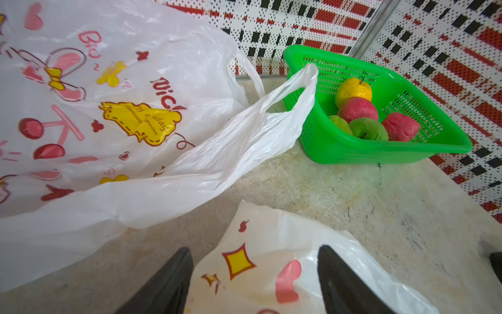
**For the green basket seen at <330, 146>, what's the left/right correction for the gripper?**
12 cm to the right

**The green basket: still ahead of the fingertips after they advance 9 cm in the direction they face?**
yes

**Lateral shift needed to align the end effector with the bag seen at <220, 161>?**
3 cm to the left

**Distance the end effector must still advance to draw even with the bag seen at <220, 161>?**
10 cm

